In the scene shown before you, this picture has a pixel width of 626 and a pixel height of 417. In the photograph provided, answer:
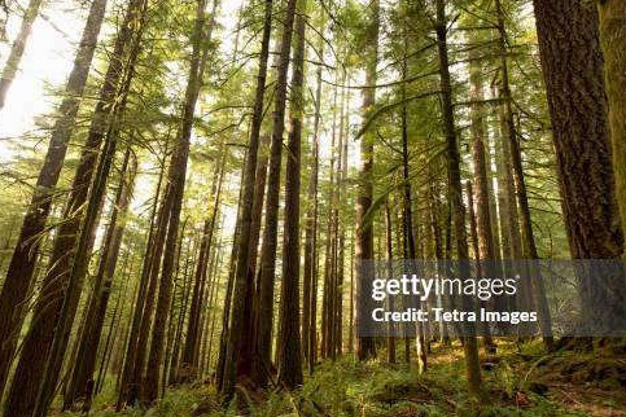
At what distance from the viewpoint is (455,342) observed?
14.9 m

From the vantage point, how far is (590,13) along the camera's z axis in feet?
18.3

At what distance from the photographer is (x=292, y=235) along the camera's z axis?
822 centimetres

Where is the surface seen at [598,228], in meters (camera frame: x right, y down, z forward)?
(3.44, 0.25, 4.98)

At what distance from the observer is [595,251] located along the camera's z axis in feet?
16.1

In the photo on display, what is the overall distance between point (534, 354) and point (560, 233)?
64.5ft

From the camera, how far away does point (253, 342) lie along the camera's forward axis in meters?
6.60

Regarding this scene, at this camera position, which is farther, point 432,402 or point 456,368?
point 456,368

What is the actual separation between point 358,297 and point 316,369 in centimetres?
260

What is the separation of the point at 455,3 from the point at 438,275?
15.2 feet

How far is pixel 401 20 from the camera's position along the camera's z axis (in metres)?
5.29

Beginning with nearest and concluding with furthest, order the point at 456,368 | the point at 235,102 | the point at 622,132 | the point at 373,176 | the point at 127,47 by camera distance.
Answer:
the point at 622,132
the point at 127,47
the point at 456,368
the point at 373,176
the point at 235,102

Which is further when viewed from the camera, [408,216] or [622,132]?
[408,216]

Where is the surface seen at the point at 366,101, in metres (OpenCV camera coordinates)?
(1.64, -3.39, 12.44)

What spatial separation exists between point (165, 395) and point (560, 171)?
31.4 ft

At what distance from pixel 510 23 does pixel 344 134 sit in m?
12.5

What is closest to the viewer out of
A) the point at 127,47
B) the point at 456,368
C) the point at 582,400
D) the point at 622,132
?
the point at 622,132

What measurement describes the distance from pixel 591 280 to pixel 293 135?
6.57 metres

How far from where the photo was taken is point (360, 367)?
9.84 m

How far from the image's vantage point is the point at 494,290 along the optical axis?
984cm

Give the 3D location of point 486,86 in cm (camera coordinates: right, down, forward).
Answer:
(634, -452, 1482)

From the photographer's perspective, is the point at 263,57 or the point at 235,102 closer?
the point at 263,57

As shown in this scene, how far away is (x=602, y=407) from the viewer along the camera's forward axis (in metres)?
3.74
